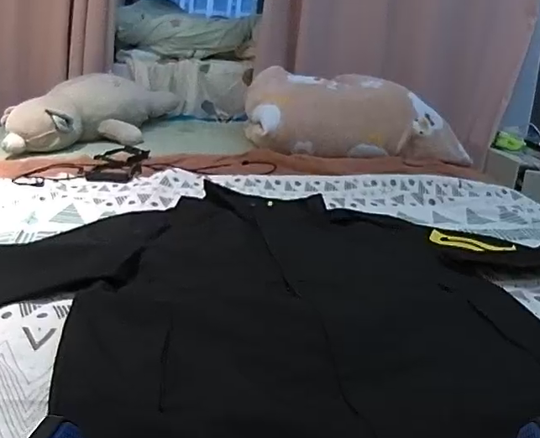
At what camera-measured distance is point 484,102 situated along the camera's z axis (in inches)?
80.43

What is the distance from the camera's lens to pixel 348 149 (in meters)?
1.448

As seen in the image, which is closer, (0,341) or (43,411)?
(43,411)

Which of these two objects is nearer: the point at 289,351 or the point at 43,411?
the point at 43,411

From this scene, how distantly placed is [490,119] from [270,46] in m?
0.957

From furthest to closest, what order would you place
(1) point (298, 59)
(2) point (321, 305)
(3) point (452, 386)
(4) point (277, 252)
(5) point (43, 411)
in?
(1) point (298, 59) → (4) point (277, 252) → (2) point (321, 305) → (3) point (452, 386) → (5) point (43, 411)

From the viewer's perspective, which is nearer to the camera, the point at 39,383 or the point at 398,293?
the point at 39,383

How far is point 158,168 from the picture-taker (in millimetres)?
1217

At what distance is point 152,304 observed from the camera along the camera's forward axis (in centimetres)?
60.7

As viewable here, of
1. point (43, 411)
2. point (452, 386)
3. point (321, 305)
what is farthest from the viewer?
point (321, 305)

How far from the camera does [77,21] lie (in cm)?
172.3

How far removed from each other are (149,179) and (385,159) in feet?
2.201

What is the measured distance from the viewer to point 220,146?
149.9cm

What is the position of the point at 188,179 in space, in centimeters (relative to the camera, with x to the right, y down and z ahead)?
(-18.1, -9.0, 113.6)

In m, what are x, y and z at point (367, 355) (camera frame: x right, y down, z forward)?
(0.103, 0.144, 0.528)

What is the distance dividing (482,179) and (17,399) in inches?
51.88

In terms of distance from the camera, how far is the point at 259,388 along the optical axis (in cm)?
46.0

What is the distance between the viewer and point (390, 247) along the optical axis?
845 millimetres

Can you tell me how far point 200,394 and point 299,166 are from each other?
35.51 inches

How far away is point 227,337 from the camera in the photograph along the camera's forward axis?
0.545 metres

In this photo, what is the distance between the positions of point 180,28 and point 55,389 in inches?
72.87

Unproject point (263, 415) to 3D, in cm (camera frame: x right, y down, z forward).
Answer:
(-0.7, 16.7, 41.7)

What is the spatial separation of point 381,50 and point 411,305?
5.204 ft
